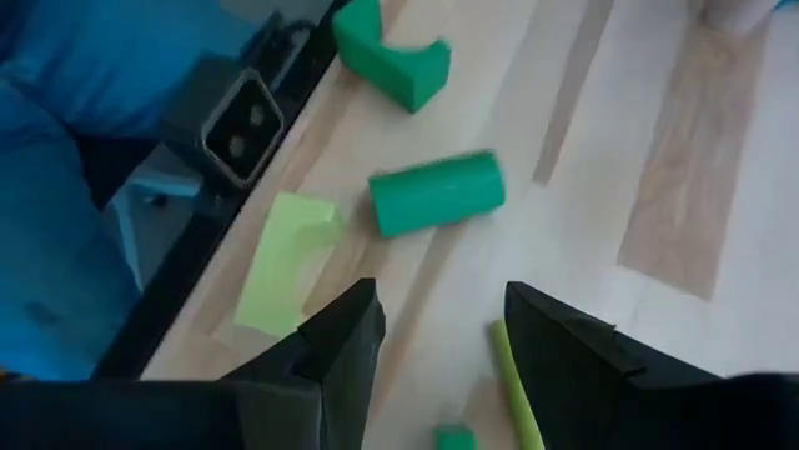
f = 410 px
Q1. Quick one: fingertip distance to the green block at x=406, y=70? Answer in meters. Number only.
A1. 0.134

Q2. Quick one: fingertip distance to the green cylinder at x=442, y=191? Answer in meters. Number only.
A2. 0.083

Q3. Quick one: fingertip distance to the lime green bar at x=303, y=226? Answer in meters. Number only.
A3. 0.089

